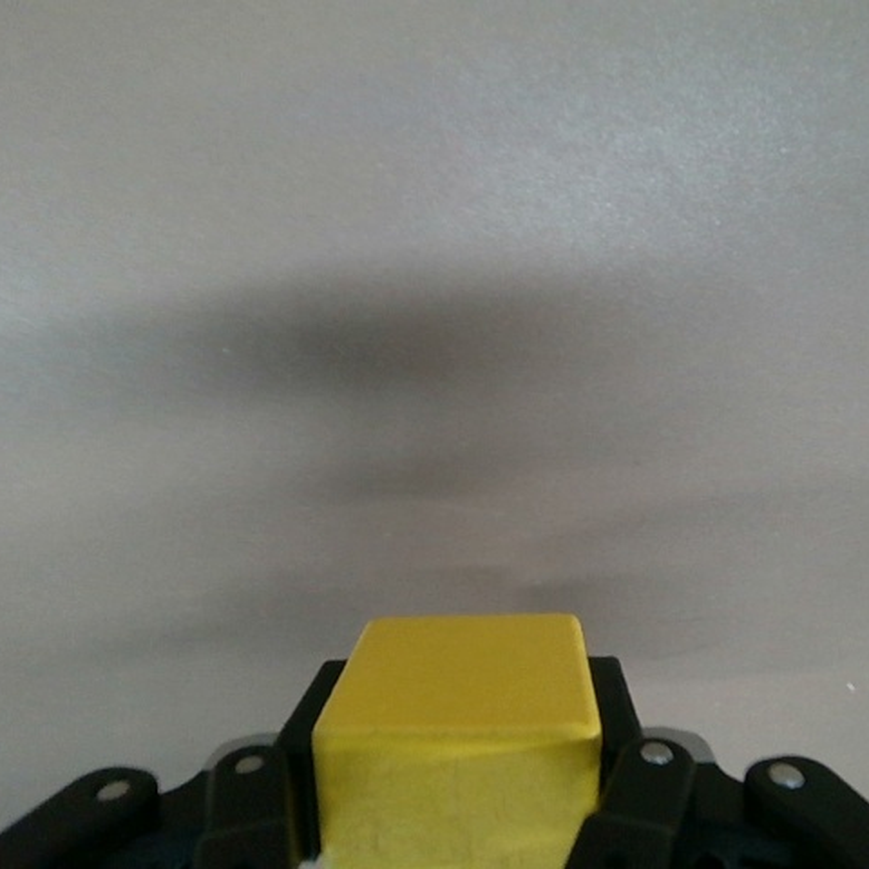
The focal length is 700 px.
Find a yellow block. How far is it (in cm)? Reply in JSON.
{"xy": [458, 725], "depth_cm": 11.8}
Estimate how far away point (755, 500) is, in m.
0.201
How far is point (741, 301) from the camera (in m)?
0.187
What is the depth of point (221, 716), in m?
0.218
